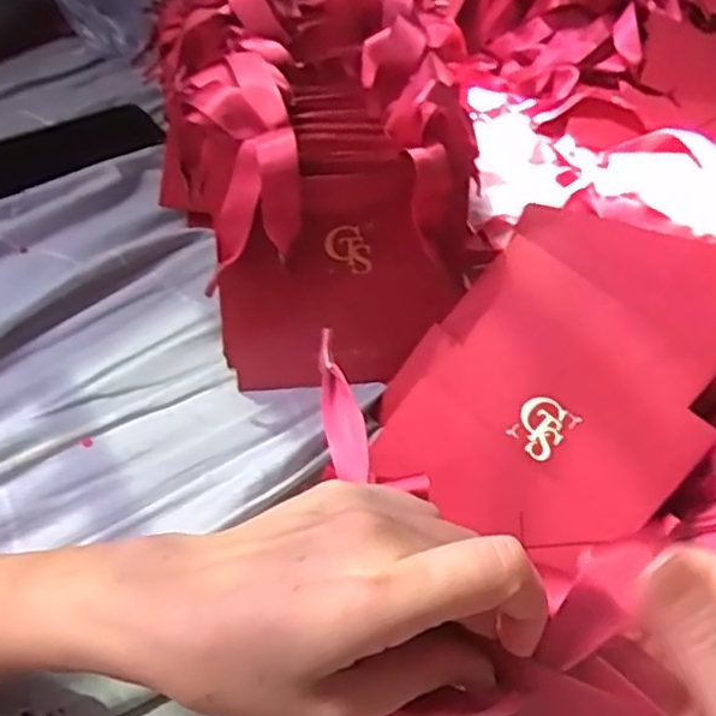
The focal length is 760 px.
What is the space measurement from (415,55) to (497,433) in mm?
221

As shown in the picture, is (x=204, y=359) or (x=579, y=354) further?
(x=204, y=359)

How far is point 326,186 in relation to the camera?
1.355 ft

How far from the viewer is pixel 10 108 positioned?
662mm

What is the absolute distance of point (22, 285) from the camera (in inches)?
20.23

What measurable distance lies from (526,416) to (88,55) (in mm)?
551

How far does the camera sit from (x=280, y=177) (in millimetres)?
401

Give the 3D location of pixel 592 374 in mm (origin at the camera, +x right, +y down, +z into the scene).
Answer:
(125, 9, 399)

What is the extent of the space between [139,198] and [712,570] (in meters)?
0.48

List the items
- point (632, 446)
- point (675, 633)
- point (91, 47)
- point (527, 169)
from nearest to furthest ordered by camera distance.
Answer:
point (675, 633)
point (632, 446)
point (527, 169)
point (91, 47)

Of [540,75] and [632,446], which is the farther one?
[540,75]

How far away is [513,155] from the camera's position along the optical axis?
648 millimetres

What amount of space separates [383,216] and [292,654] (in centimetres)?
27.8

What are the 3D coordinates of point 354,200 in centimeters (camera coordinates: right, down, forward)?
(-0.2, -8.6, 42.0)

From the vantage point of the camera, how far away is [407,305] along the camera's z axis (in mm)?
465

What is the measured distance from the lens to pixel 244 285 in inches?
17.21

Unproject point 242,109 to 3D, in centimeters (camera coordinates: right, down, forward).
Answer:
(-6.4, -13.8, 43.0)

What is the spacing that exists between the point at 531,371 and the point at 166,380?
0.22m

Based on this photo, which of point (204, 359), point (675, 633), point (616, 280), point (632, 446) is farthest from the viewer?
point (204, 359)

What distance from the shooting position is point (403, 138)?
0.43 metres

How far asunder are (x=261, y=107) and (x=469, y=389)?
0.646ft

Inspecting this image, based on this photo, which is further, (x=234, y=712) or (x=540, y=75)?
(x=540, y=75)

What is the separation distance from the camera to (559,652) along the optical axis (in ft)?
0.77
